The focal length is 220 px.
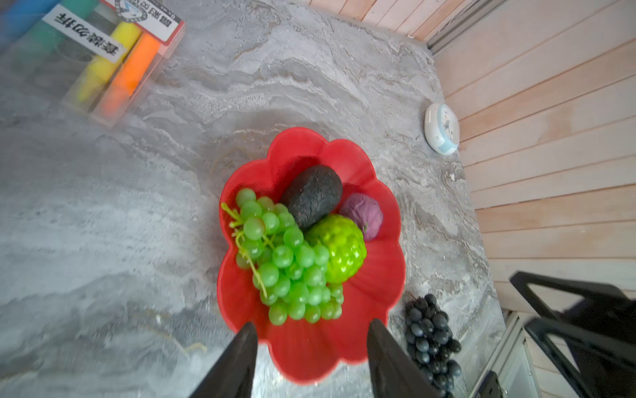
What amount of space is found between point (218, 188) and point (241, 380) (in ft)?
0.65

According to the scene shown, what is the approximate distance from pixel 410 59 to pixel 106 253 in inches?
24.71

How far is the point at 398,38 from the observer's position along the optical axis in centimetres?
50.0

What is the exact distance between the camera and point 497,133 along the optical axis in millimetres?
557

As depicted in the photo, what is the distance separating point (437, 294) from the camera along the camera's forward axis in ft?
1.39

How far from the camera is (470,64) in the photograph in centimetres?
56.3

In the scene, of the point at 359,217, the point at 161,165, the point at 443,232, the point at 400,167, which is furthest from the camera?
the point at 443,232

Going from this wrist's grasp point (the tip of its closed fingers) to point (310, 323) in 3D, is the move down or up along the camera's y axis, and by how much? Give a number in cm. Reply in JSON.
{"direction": "down", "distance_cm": 7.9}

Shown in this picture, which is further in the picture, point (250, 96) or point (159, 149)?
point (250, 96)

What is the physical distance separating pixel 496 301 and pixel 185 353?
684mm

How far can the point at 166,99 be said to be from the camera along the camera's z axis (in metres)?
0.23

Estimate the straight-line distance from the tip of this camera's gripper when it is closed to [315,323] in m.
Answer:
0.18

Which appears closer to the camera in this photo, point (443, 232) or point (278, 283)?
point (278, 283)

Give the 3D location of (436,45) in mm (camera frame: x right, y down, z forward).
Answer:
(331, -392, 591)

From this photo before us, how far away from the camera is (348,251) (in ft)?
0.76

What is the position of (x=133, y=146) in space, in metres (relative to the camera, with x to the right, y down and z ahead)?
(-0.166, -0.049, 0.207)

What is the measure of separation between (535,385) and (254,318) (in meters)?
0.83

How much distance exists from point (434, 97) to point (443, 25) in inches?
6.70

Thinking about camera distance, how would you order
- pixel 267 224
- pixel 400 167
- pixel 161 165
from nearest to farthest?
pixel 267 224 → pixel 161 165 → pixel 400 167

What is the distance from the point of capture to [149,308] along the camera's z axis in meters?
0.20

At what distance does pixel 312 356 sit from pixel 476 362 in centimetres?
44.1

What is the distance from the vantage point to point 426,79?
54.1 centimetres

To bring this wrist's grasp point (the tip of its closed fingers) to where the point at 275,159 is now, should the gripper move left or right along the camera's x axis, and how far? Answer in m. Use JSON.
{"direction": "left", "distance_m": 0.039}

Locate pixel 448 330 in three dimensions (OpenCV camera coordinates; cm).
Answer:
(20.3, 17.6, 33.0)

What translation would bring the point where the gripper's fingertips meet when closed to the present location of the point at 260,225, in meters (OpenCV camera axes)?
(-0.042, -0.034, 0.088)

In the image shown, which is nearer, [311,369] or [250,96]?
[311,369]

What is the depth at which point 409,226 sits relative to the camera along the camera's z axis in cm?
41.1
